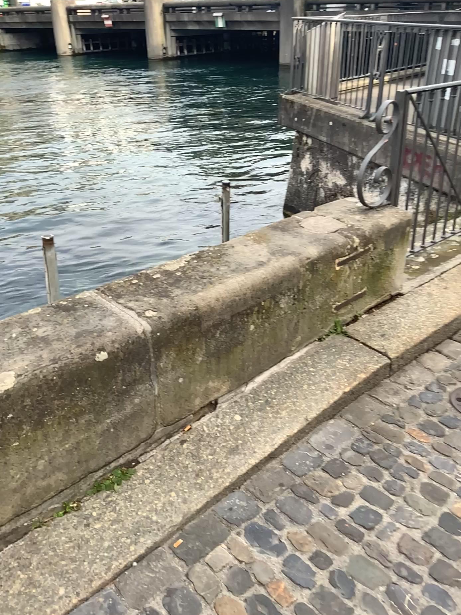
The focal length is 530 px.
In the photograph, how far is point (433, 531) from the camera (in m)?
1.73

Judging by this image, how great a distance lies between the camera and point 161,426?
211 centimetres

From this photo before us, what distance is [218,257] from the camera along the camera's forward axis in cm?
232

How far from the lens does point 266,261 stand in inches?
89.9

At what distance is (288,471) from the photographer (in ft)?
6.55

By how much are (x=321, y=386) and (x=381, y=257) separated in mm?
735

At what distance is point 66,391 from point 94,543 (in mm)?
504

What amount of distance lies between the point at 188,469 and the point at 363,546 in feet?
2.14

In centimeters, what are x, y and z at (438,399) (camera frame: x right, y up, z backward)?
(90, -40, -231)

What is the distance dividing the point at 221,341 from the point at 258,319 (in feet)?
0.75

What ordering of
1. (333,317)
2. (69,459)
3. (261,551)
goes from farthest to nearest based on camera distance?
(333,317), (69,459), (261,551)

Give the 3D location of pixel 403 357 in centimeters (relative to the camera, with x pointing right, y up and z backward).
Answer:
(80, -23, -245)

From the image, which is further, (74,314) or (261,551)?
(74,314)

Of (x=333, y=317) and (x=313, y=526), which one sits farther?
(x=333, y=317)

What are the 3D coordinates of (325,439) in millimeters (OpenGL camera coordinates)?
(381, -525, -2133)

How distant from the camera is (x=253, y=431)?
212 centimetres

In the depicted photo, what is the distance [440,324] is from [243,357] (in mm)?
1088

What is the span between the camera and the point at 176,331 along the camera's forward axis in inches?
76.2

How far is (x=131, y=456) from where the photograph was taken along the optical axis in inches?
79.1

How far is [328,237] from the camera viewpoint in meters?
2.56

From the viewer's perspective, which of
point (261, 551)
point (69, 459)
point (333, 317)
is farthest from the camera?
point (333, 317)

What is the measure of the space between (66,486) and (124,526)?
242 millimetres
